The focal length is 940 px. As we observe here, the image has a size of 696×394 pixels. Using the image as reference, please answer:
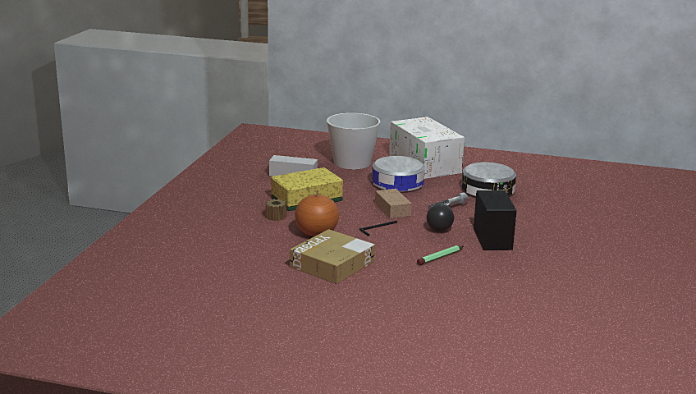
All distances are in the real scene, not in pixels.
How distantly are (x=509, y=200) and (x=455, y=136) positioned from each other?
0.271 meters

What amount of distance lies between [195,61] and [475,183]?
1.585 metres

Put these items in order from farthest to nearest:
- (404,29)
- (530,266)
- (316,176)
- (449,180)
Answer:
(404,29) → (449,180) → (316,176) → (530,266)

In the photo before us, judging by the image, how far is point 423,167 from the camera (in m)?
1.501

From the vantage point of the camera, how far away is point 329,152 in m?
1.661

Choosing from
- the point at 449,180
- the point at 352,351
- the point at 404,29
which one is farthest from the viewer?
the point at 404,29

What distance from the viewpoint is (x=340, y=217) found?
1.391 metres

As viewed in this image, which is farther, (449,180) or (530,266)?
(449,180)

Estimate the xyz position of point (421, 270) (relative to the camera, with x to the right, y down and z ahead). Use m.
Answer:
(0.097, 0.097, 1.236)

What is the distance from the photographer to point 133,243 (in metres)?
1.293

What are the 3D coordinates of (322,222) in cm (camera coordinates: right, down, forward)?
(-3.5, 3.6, 129.7)

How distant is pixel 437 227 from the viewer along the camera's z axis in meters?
1.336

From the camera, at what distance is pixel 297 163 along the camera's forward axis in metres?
1.525

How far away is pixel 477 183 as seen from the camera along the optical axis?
146.2 cm

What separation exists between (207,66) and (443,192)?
59.89 inches

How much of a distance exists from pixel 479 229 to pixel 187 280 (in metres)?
0.414

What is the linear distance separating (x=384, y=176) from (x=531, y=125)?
0.493 metres

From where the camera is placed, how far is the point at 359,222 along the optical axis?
1378mm

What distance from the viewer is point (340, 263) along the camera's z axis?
1191 millimetres

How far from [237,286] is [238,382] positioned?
21.7cm

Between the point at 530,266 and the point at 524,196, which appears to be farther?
the point at 524,196

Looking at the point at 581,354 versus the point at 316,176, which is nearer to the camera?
the point at 581,354

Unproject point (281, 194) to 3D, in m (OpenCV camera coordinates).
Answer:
(-0.100, -0.003, 1.418)
